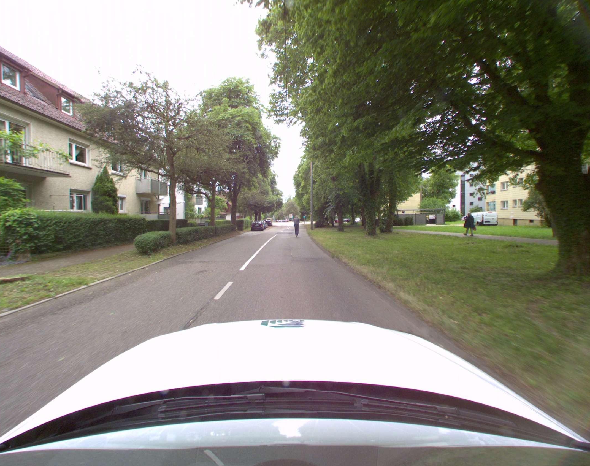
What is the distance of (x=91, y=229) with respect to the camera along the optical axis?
41.1 feet

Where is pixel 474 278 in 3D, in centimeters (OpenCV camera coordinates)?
(405, 100, 640)

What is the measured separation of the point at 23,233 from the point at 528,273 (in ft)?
49.9

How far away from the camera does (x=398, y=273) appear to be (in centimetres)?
674

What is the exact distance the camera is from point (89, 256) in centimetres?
1043

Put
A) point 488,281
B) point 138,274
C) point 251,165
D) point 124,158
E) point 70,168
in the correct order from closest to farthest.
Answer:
point 488,281, point 138,274, point 124,158, point 70,168, point 251,165

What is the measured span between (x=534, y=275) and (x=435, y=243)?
874 cm

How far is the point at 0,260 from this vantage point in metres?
8.67

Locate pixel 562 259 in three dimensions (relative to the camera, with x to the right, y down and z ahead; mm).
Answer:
(5918, 573, 6377)

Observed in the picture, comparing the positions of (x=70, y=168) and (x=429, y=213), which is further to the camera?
(x=429, y=213)

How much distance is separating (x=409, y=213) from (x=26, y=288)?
58711 millimetres

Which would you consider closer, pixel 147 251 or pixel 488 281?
pixel 488 281

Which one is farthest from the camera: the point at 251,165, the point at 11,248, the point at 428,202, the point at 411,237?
the point at 428,202

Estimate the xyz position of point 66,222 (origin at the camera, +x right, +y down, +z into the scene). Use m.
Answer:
(-9.62, -0.44, 10.64)

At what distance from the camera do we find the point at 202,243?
16.8m

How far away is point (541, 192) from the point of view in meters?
6.58

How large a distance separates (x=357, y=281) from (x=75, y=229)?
12.0 m

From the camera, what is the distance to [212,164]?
17826 mm

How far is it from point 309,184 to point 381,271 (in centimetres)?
3476

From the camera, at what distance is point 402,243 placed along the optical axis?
624 inches

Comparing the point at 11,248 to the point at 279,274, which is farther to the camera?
the point at 11,248

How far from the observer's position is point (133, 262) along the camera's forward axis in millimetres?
9448

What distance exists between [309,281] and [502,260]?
7.06 meters
